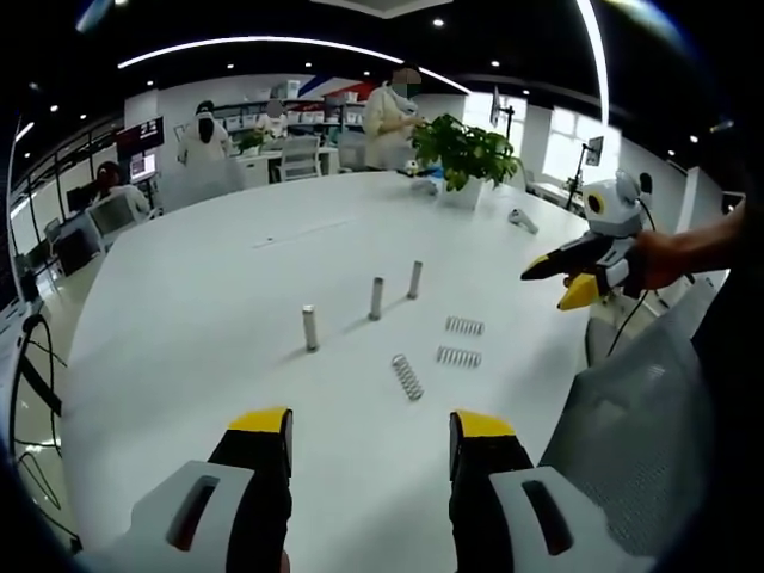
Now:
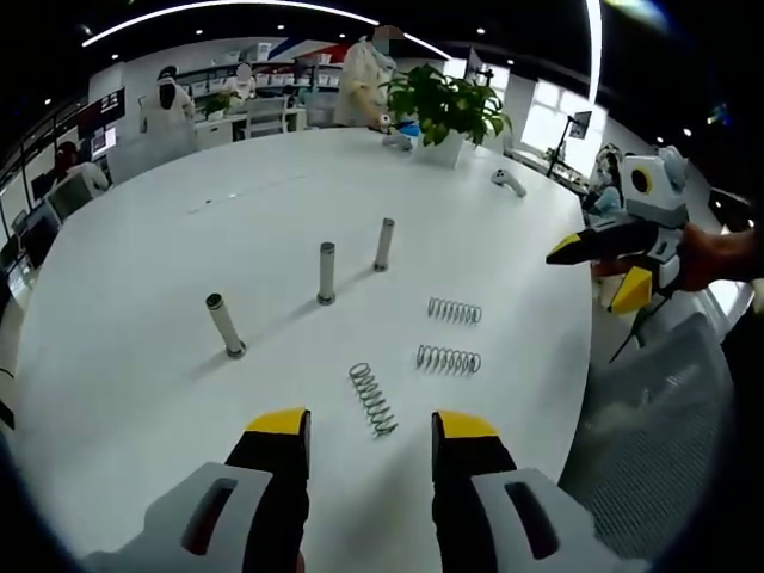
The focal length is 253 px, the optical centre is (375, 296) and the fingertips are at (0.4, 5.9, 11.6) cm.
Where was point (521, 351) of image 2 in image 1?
[513, 353]
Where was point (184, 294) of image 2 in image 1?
[252, 311]
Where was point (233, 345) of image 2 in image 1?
[313, 342]
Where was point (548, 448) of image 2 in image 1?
[536, 424]
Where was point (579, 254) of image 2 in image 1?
[548, 270]
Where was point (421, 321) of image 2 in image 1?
[441, 332]
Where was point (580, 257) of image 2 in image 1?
[549, 272]
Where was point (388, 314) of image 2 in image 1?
[418, 327]
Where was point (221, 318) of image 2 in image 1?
[311, 322]
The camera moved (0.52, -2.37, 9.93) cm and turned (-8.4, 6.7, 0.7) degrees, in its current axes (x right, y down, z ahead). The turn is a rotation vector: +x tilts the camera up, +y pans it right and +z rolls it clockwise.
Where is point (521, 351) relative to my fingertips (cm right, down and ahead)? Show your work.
In image 1: (513, 353)
Lens distortion: too large to triangulate
Depth by eye ≈ 21.6 cm
Right of the camera ≈ 14.4 cm
Down from the camera ≈ 5.4 cm
Offset = (right, down, depth) − fingertips = (14.4, 5.4, 21.6) − (0.4, 5.9, 11.6) = (14.0, -0.5, 10.0) cm
Between the fingers? no
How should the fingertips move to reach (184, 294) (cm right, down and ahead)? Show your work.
In image 1: (252, 311)
Lens distortion: too large to triangulate
Depth by eye ≈ 20.6 cm
Right of the camera ≈ -19.6 cm
Down from the camera ≈ -0.2 cm
Offset = (right, down, depth) − fingertips = (-19.6, -0.2, 20.6) − (0.4, 5.9, 11.6) = (-20.0, -6.1, 9.0) cm
Between the fingers? no
